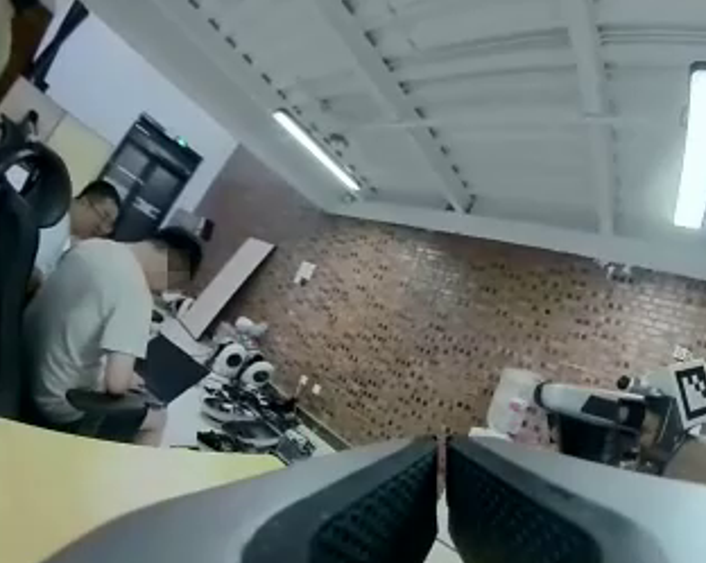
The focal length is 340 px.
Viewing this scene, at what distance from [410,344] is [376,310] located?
0.59m

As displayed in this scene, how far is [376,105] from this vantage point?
2823mm

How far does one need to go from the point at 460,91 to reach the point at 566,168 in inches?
41.29

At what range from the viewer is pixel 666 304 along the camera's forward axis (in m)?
1.85

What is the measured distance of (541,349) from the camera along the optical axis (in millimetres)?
2384

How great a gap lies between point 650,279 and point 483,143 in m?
1.77

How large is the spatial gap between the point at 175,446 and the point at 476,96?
9.904 feet

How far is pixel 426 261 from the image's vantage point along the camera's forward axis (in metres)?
3.49

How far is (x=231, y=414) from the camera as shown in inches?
104.32

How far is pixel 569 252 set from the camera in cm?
251.1

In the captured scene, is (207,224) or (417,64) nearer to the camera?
(417,64)

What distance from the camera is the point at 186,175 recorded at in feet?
27.34

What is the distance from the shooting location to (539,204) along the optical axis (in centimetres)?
286.8

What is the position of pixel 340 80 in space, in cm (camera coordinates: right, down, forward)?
(-17.1, -173.9, 274.8)

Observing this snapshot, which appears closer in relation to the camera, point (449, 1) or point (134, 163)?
point (449, 1)

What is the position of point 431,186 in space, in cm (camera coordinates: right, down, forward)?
(85.0, -107.5, 367.6)

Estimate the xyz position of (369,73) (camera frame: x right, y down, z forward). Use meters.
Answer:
(0.066, -1.514, 2.272)

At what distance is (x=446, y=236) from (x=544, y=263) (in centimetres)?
110.5

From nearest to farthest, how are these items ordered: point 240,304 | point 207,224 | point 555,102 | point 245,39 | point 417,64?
point 555,102 < point 417,64 < point 245,39 < point 240,304 < point 207,224

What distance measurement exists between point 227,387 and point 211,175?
6915 mm

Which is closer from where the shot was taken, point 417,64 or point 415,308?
point 417,64

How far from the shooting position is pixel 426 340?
3.11 metres

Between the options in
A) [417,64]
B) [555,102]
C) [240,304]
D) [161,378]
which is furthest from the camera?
[240,304]
